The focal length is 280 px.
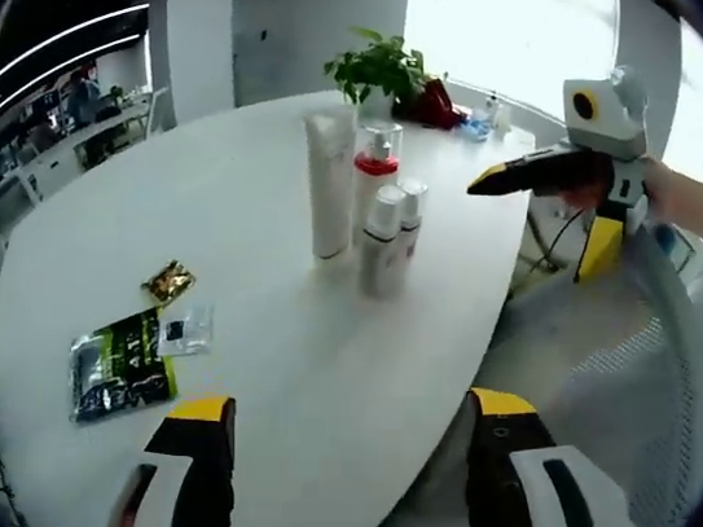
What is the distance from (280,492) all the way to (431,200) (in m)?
0.480

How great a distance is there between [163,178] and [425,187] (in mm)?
572

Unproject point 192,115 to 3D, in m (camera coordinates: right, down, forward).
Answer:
(-1.582, -1.493, 2.119)

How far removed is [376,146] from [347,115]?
47 mm

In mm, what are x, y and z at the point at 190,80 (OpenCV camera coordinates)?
(-1534, -1780, 1873)

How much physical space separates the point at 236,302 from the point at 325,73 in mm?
917

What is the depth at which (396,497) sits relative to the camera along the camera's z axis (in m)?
0.154

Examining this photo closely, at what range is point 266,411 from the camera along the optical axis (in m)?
0.202

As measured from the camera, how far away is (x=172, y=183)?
478mm

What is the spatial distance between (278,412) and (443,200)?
1.437 ft

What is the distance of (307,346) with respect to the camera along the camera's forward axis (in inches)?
9.94

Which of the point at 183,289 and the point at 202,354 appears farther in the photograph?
the point at 183,289

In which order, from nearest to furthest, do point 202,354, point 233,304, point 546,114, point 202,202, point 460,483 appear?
point 460,483 < point 202,354 < point 233,304 < point 202,202 < point 546,114

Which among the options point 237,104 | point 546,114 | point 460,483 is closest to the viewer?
point 460,483

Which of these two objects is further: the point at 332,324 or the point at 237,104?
the point at 237,104

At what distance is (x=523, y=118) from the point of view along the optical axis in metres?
1.608

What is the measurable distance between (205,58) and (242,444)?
3.044 m

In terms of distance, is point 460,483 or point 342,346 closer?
point 460,483

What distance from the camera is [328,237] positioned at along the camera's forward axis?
0.280 meters

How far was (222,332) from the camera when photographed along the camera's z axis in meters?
0.252

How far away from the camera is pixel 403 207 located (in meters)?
0.245

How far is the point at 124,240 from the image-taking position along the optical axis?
34.2 cm

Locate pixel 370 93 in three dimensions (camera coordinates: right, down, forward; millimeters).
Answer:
(72, -605, 845)
